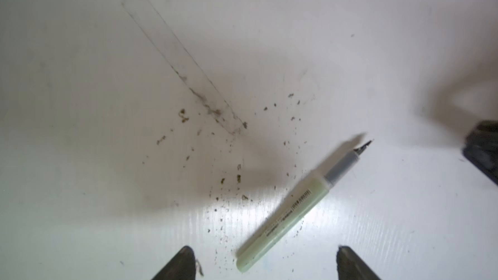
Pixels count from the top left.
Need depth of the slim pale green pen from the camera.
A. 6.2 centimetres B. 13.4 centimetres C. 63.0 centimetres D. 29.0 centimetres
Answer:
B. 13.4 centimetres
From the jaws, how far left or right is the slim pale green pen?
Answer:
1.7 centimetres to the right
